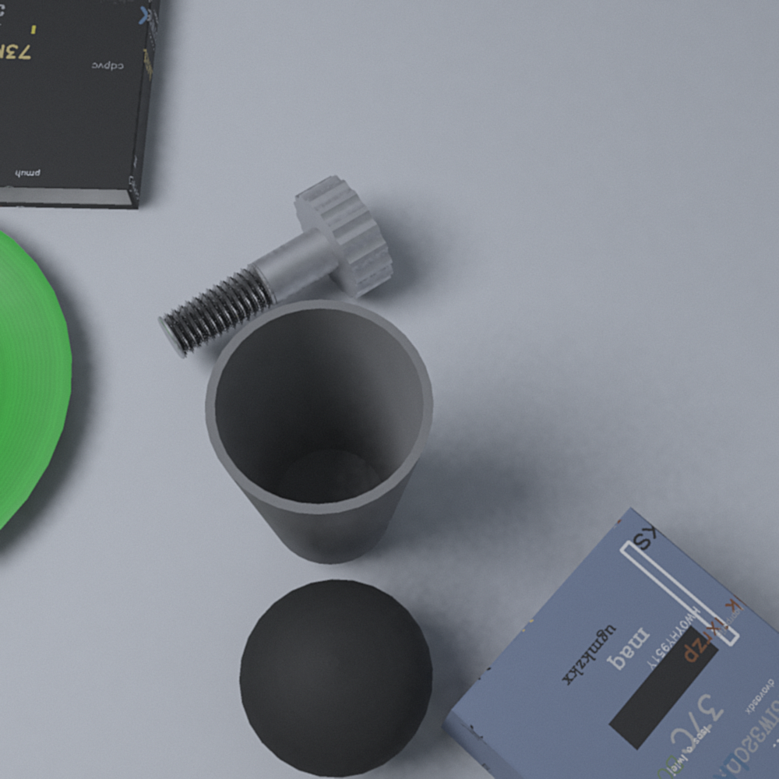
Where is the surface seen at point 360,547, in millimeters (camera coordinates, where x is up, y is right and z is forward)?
(-58, -11, 430)

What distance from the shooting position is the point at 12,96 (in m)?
0.508

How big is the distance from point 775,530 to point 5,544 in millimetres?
301

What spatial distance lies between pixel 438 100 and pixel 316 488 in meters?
0.190

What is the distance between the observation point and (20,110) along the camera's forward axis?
0.506 metres

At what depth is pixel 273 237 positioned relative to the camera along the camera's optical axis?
0.506 metres

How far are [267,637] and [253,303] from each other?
14.0cm

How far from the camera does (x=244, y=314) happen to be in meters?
0.464

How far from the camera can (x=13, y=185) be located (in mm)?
493

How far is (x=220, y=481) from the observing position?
466 mm

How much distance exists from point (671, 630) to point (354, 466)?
142mm

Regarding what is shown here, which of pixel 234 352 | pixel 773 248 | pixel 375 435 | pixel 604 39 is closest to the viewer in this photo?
pixel 234 352

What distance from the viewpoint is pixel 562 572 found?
1.494 feet

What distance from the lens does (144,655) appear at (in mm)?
442

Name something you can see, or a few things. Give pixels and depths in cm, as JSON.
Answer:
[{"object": "cup", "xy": [321, 423], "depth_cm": 44.5}, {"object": "ball", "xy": [336, 678], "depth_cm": 37.5}]

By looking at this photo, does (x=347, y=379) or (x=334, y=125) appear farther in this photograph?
(x=334, y=125)

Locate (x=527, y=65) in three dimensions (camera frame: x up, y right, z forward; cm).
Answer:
(14.9, 6.3, 54.0)

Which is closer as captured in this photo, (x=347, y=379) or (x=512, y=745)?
(x=512, y=745)
